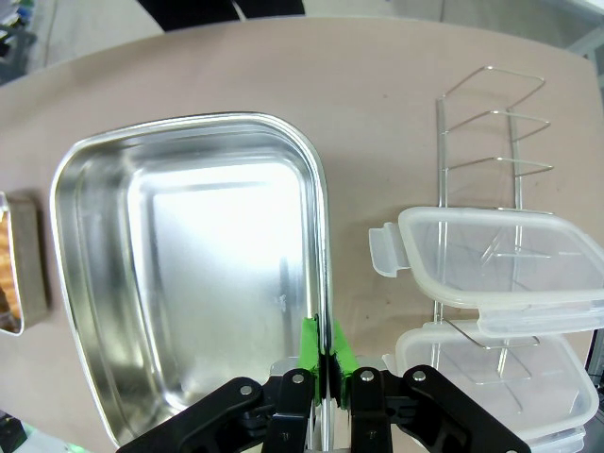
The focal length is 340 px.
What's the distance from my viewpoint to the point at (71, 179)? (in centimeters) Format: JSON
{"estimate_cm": 17.7}
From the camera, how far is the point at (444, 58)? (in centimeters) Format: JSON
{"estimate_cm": 31.1}
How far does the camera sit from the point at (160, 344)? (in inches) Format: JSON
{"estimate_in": 10.5}
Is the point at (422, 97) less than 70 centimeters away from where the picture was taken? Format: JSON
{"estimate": true}
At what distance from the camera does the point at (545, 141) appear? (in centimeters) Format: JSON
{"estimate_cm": 30.7}
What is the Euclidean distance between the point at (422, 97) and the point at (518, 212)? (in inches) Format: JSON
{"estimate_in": 6.3}
